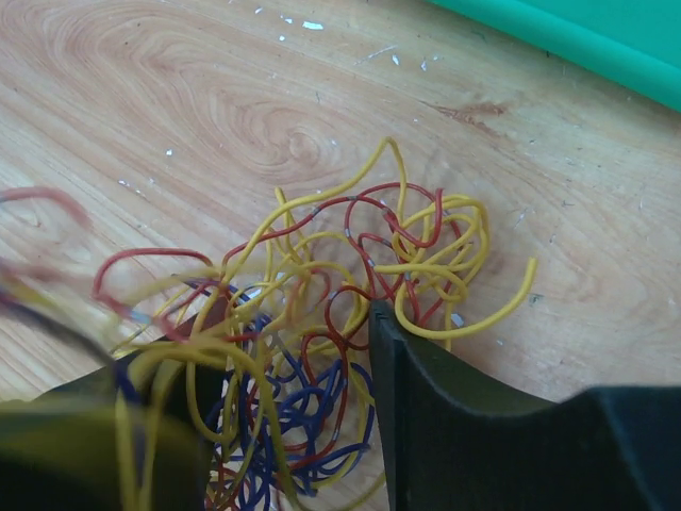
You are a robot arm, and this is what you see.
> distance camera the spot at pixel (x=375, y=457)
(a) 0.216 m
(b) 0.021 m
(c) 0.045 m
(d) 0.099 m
(d)
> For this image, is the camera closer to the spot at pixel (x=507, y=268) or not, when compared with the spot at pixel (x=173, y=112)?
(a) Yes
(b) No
(a)
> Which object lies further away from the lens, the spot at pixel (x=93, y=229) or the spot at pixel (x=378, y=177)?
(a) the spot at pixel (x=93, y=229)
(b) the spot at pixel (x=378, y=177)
(a)
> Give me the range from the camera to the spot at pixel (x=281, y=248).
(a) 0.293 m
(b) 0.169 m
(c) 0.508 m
(b)
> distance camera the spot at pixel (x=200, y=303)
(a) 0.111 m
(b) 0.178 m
(b)
